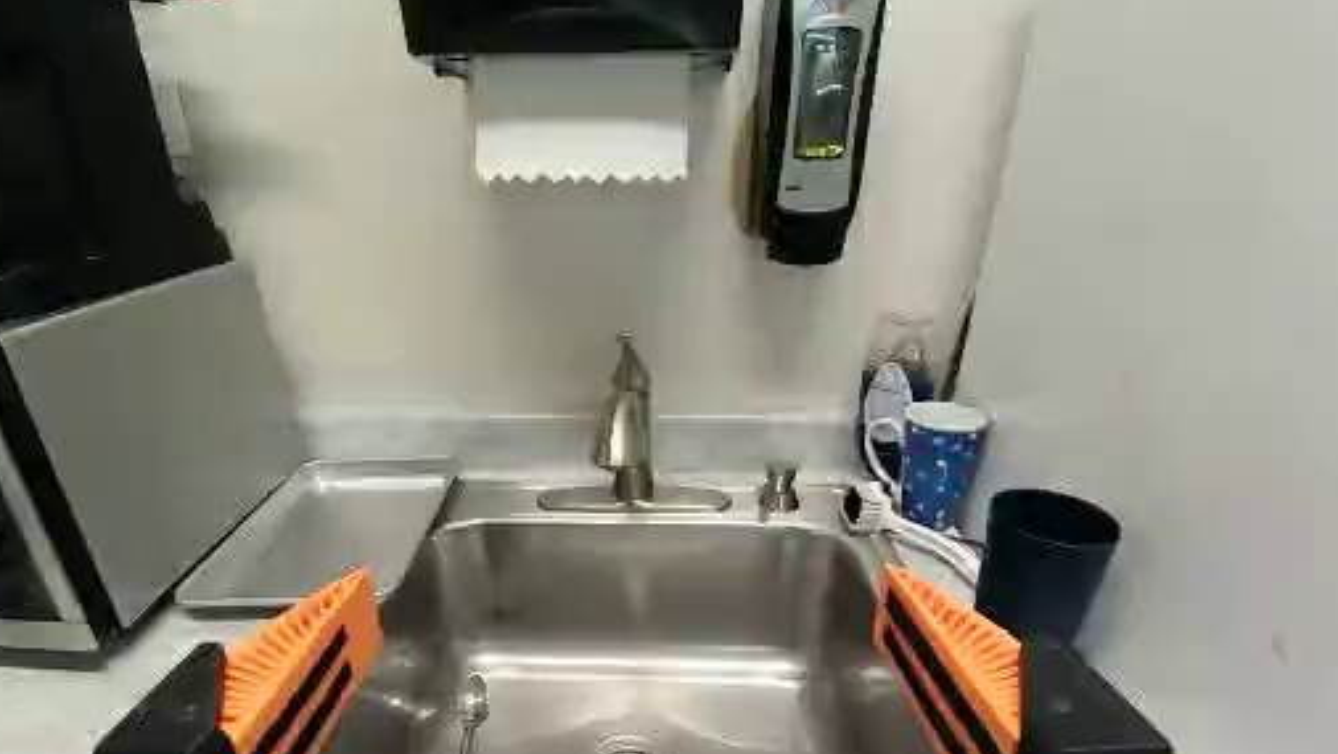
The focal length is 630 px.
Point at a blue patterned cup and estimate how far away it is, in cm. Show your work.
Location: (945, 464)
Endpoints: (931, 528), (949, 403)
Size in the image = sqrt((949 - 931)^2 + (528 - 403)^2) = 126 px
True size: about 15.4 cm
Depth = focal length * true size / size in the image = 630 * 15.4 / 126 = 77.0 cm
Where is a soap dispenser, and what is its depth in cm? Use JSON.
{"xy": [821, 109], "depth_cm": 66.4}
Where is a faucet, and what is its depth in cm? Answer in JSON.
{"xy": [633, 427], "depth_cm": 63.5}
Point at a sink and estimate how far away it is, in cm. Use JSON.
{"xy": [622, 641], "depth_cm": 85.9}
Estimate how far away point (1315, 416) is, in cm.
35.5
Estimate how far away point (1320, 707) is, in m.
0.345
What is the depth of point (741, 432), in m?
0.903
